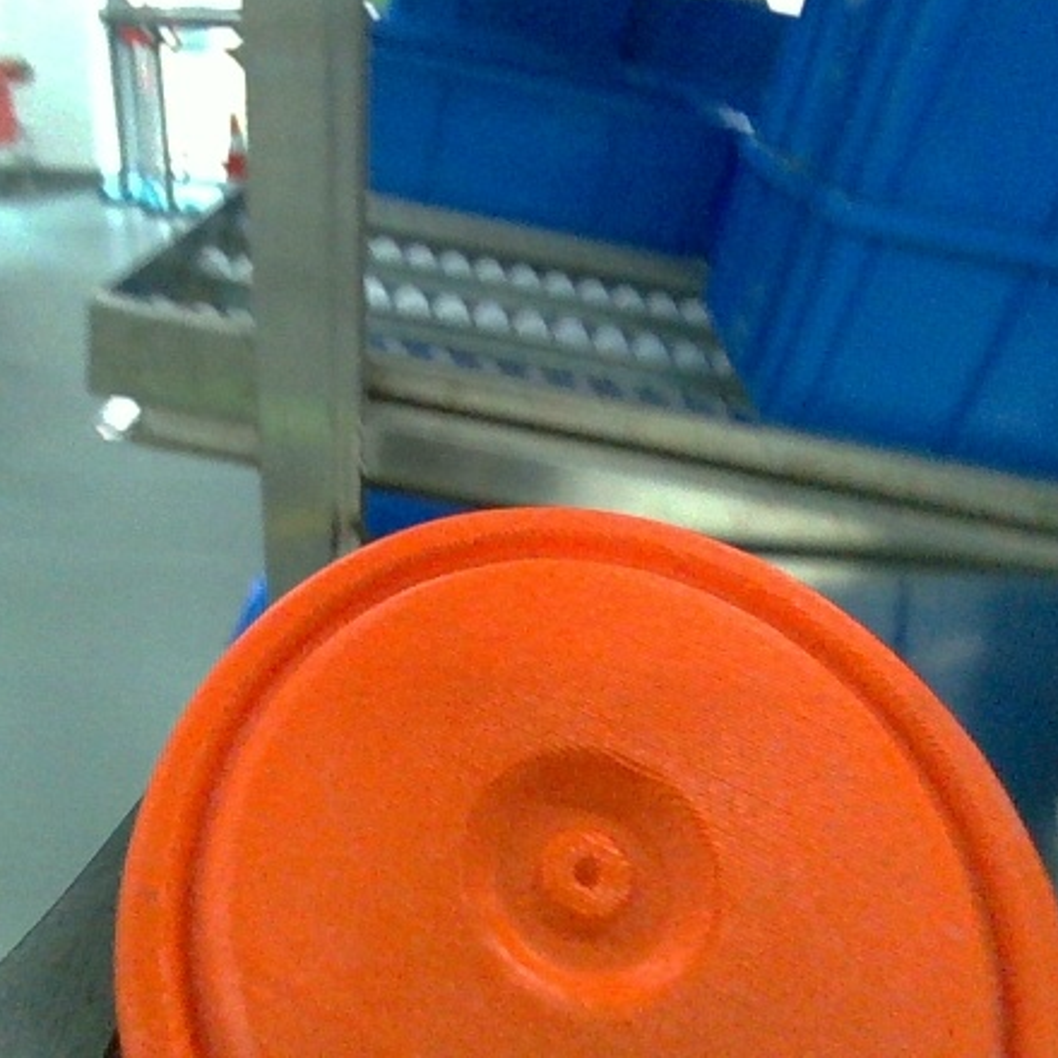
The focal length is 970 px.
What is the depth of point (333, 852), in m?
0.068
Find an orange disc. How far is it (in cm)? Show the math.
Position in the image: (599, 818)
Edges: (152, 783), (999, 783)
Span in pixels = 999 - 152 = 847 px
Physical span ≈ 6.0 cm
Depth = focal length * physical span / span in pixels = 970 * 6.0 / 847 = 6.9 cm
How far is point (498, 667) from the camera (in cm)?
7.0
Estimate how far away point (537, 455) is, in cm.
62.9
